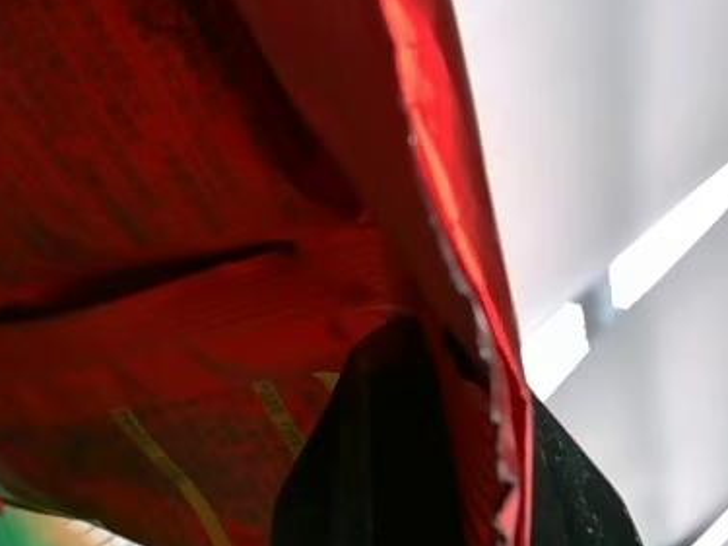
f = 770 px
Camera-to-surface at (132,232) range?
3.9 inches
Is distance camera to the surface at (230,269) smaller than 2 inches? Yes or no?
no
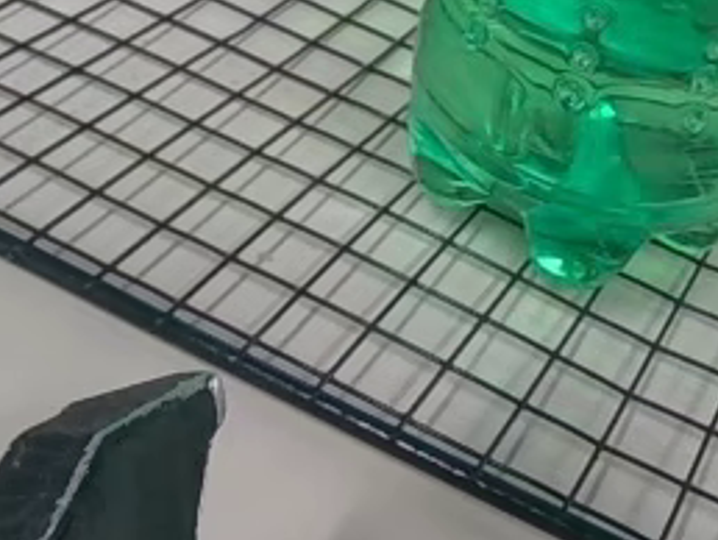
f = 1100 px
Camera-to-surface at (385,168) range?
7.9 inches
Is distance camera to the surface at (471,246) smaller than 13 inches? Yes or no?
yes
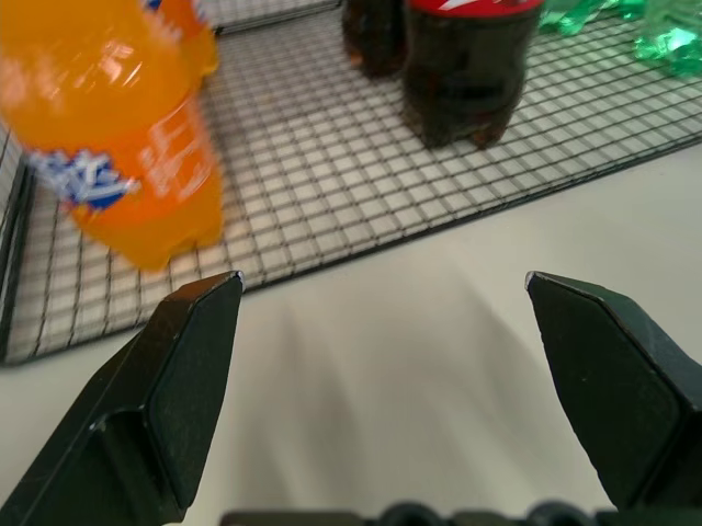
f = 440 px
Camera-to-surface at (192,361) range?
2.9 inches
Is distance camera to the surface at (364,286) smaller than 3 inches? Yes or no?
no
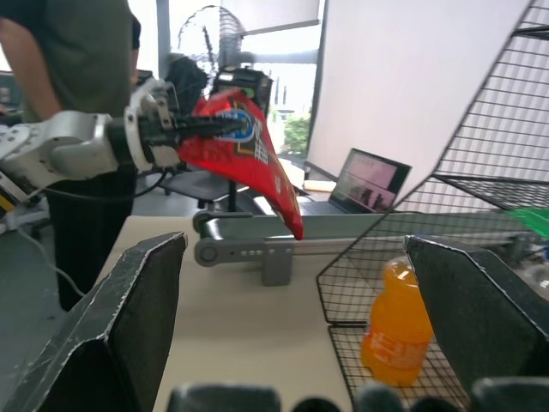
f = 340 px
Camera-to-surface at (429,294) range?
3.6 inches
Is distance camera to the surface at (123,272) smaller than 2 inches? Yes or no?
no
